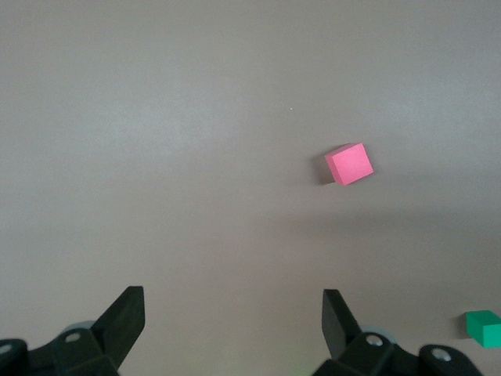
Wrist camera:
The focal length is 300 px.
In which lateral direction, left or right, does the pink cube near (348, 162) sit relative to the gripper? right
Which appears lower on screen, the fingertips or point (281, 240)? the fingertips
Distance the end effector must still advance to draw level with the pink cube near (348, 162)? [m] 0.393
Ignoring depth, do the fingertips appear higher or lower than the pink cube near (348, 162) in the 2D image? lower
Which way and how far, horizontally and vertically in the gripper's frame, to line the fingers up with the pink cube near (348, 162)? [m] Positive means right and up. 0.183, 0.080
